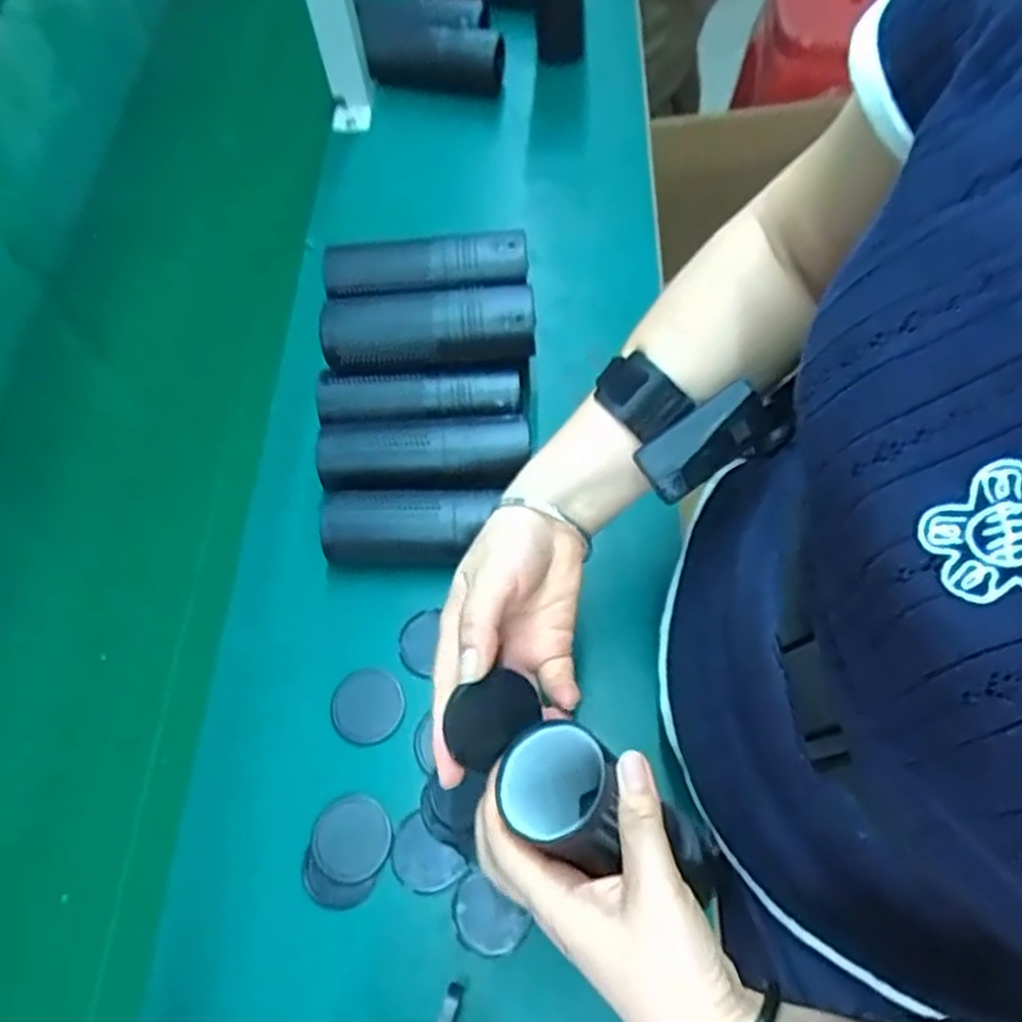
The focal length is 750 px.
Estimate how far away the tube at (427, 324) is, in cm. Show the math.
Edges: (320, 340), (535, 322)
Physical span ~ 16.9 cm
Span in the image = sqrt((535 - 320)**2 + (340 - 322)**2) = 216 px
Depth = focal length * physical span / span in the image = 750 * 16.9 / 216 = 58.7 cm
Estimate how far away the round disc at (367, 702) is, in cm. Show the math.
Edges: (367, 667), (367, 746)
Physical span ~ 5.5 cm
Span in the image = 746 - 667 = 79 px
Depth = focal length * physical span / span in the image = 750 * 5.5 / 79 = 52.2 cm
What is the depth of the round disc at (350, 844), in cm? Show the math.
Edges: (349, 794), (349, 885)
Physical span ~ 5.8 cm
Span in the image = 885 - 794 = 91 px
Depth = focal length * physical span / span in the image = 750 * 5.8 / 91 = 47.8 cm
